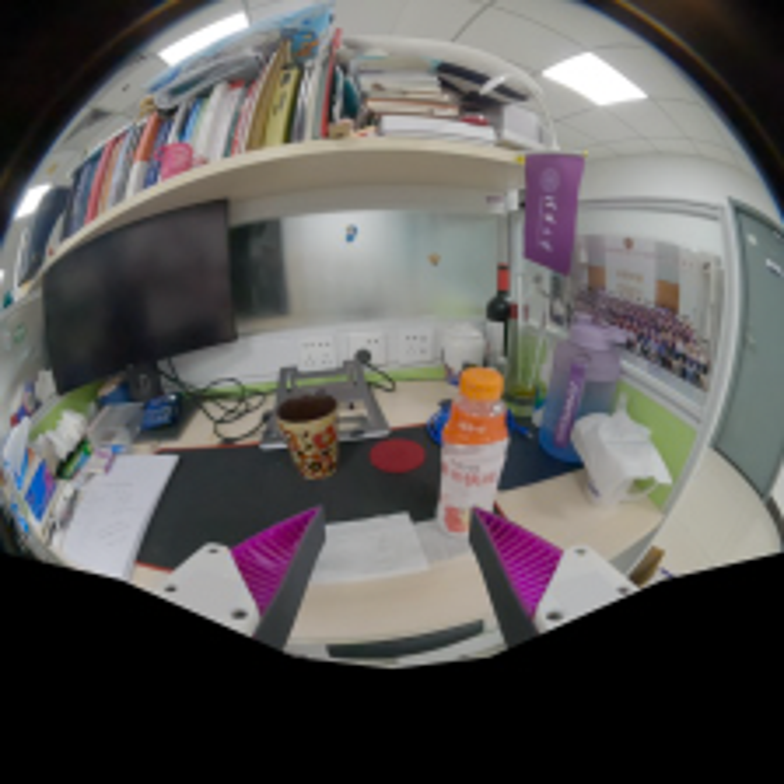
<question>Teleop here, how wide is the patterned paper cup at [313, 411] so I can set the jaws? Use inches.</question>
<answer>2.8</answer>
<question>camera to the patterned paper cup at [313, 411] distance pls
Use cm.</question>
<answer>45.4</answer>
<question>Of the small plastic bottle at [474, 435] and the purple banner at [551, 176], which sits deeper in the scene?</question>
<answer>purple banner</answer>
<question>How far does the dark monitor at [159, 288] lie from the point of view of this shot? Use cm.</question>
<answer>47.0</answer>
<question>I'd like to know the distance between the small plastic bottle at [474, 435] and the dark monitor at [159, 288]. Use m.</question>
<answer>0.653</answer>
